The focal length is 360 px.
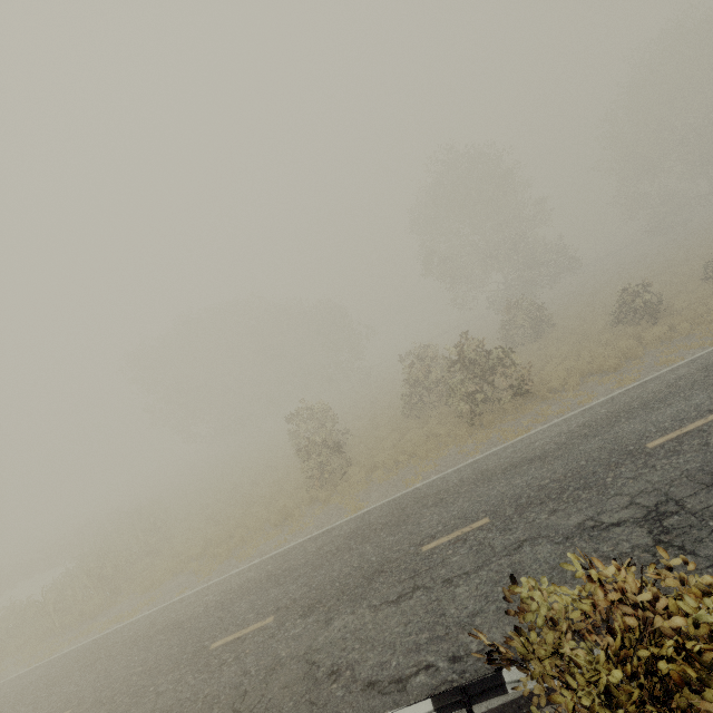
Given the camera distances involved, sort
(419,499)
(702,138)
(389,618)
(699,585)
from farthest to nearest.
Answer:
(702,138) > (419,499) > (389,618) > (699,585)

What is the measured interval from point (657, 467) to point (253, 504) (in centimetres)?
1748

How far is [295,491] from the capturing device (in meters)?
17.4

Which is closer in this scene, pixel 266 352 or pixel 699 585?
pixel 699 585

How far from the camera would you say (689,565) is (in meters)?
3.15

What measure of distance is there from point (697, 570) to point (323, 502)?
11889mm

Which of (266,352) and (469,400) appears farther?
(266,352)

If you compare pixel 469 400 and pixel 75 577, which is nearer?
pixel 469 400

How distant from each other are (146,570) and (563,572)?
718 inches

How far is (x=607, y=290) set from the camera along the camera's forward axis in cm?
2856

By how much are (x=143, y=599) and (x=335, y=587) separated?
34.8 feet

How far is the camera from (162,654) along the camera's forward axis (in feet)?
31.5

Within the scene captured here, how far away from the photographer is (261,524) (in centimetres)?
1541

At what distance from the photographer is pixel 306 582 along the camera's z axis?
9.66 m

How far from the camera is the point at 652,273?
26.7 meters

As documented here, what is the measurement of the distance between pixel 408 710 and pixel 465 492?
6039 mm

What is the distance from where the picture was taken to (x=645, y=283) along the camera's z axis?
1759cm

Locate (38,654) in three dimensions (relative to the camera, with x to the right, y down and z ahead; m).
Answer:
(-12.57, 11.77, 14.09)

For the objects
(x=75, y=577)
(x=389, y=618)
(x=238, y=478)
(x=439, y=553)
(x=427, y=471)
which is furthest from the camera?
(x=238, y=478)
